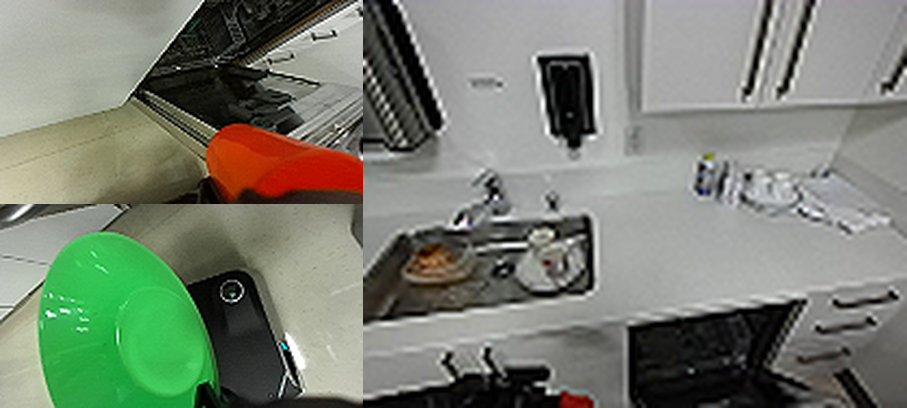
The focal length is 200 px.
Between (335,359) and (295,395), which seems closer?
(295,395)

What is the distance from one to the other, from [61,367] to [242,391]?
37.5cm

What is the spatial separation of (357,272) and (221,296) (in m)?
0.474

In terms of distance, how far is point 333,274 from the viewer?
2.051ft

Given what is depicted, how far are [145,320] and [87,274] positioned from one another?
0.229 feet

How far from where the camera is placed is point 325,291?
635 millimetres

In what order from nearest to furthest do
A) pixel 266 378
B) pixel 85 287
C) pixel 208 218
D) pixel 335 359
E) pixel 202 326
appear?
1. pixel 202 326
2. pixel 85 287
3. pixel 266 378
4. pixel 335 359
5. pixel 208 218

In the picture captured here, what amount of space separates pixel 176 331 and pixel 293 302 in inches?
24.64

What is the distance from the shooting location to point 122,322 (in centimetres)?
20.2

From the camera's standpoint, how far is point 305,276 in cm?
65.5

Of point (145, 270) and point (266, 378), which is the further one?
point (266, 378)

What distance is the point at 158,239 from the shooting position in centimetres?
87.0

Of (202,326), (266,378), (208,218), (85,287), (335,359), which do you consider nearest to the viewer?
(202,326)

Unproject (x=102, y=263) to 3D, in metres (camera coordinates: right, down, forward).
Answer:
(-0.073, -0.039, 0.182)

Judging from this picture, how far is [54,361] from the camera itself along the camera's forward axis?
18.7 cm

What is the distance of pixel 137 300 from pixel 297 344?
66.1cm

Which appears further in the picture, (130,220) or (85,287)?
(130,220)

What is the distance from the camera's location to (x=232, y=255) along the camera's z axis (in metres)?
0.746

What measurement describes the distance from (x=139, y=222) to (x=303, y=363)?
34.61 inches

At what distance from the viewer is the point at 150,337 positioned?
0.191 metres

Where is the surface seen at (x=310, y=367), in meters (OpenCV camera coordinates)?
(0.435, 0.209, 0.657)

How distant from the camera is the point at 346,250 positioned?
2.006ft

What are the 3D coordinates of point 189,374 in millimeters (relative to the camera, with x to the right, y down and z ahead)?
(7, 61, 175)
